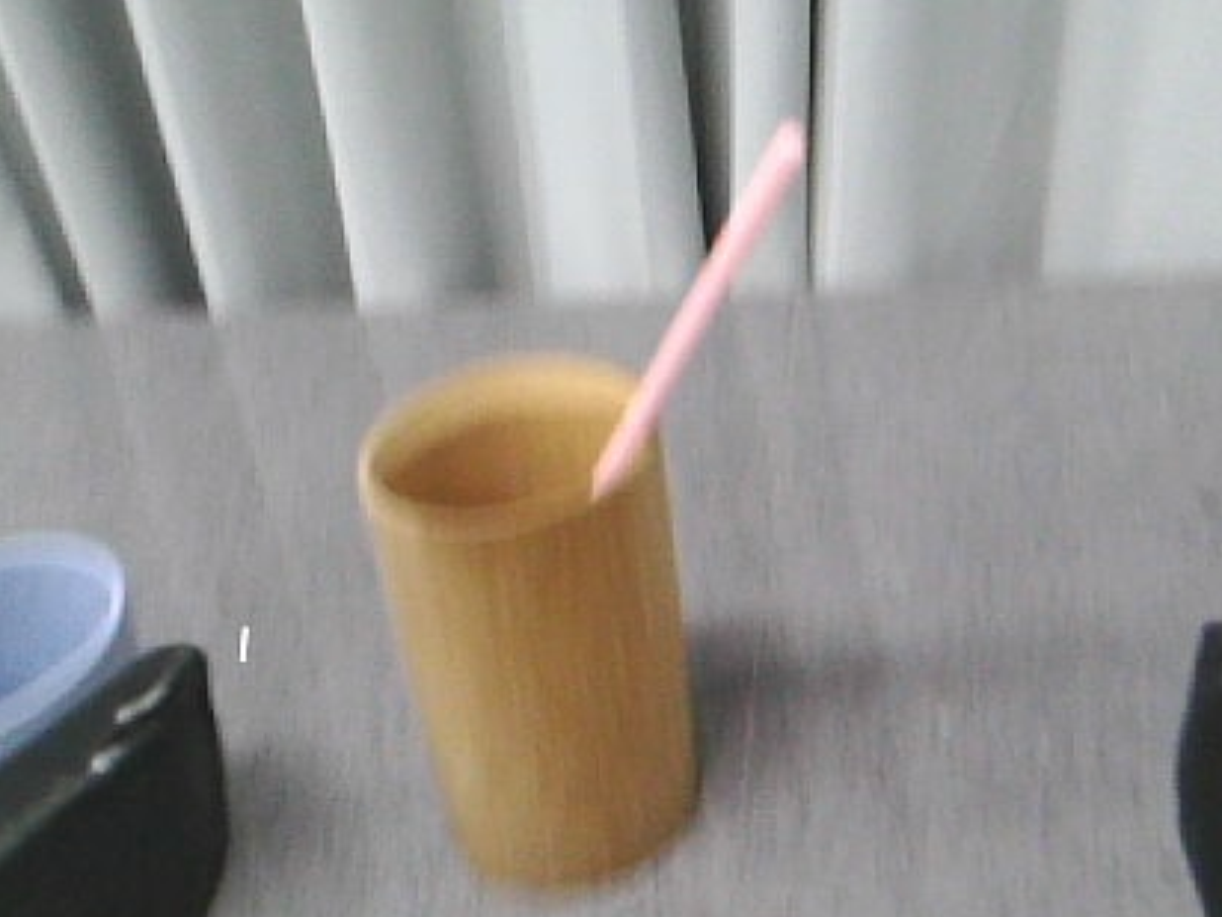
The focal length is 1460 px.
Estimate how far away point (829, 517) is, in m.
0.574
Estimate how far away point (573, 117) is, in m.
0.719
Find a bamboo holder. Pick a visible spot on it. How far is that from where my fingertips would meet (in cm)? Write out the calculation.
Where the fingertips would meet: at (733, 743), depth ≈ 11.7 cm
Bamboo holder: at (532, 592), depth ≈ 37.2 cm
Ahead = object depth - fingertip depth = 37.2 - 11.7 = 25.5 cm
Right of the fingertips ≈ -4.5 cm
Down from the fingertips ≈ 3.2 cm
Straight-line distance = sqrt(ahead^2 + right^2 + down^2) = sqrt(25.5^2 + (-4.5)^2 + 3.2^2) = 26.1 cm
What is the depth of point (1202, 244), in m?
0.726
